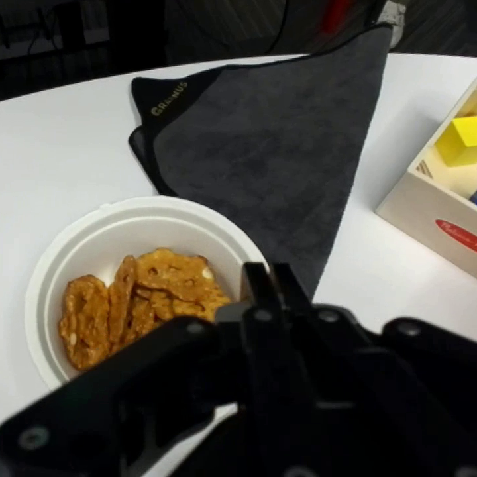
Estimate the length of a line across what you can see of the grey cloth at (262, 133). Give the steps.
True span ~ 20.8 cm
Edges: (132, 95), (357, 162)
Span in the image = sqrt((357 - 132)**2 + (162 - 95)**2) = 235 px
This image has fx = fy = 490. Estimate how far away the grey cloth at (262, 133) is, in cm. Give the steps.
Distance from the camera = focal length * true span / span in the image = 490 * 20.8 / 235 = 43.4 cm
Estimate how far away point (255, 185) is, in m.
0.404
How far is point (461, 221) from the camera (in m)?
0.353
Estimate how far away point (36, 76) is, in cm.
149.4
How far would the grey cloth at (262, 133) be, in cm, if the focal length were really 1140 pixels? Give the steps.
Distance from the camera = focal length * true span / span in the image = 1140 * 20.8 / 235 = 100.9 cm
